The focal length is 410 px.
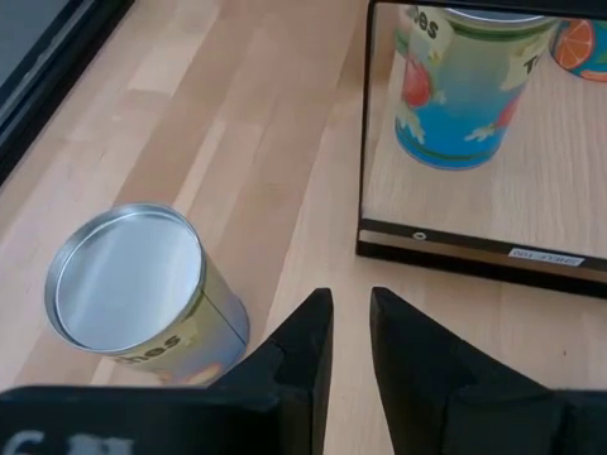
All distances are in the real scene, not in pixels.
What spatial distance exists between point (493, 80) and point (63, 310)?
0.709 ft

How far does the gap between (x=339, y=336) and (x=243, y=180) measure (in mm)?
139

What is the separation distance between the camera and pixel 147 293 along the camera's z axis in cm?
17.1

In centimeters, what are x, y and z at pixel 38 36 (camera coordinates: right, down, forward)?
(-117.2, -84.8, 182.3)

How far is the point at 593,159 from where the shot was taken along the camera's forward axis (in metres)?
0.244

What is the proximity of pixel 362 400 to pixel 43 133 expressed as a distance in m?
0.336

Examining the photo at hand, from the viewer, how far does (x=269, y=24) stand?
15.92 inches

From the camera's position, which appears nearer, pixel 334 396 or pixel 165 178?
pixel 334 396

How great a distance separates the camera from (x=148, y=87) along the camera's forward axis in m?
0.372

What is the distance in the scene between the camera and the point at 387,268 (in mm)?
268

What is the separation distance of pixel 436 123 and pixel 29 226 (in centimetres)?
29.4

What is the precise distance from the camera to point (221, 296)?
0.669 feet

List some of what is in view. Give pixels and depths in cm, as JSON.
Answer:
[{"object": "pale yellow label", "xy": [189, 339], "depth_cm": 18.1}]

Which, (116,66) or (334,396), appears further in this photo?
(116,66)

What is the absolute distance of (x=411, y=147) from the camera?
25.0 centimetres

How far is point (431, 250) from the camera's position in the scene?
0.250m

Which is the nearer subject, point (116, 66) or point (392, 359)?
point (392, 359)

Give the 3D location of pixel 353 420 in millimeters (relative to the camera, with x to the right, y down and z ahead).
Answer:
(28, 107, 224)
